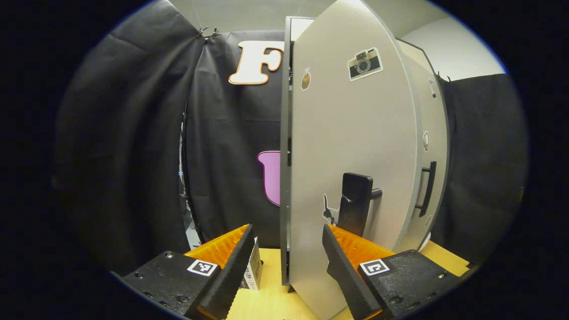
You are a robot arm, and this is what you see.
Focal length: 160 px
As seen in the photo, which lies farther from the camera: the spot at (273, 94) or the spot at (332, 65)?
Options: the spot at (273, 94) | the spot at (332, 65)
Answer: the spot at (273, 94)
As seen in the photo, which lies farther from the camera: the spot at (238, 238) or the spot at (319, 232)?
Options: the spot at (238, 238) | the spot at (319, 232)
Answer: the spot at (319, 232)
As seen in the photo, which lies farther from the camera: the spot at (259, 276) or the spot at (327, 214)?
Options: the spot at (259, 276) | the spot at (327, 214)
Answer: the spot at (259, 276)
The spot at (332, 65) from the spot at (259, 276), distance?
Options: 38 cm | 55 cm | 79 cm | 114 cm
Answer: 79 cm
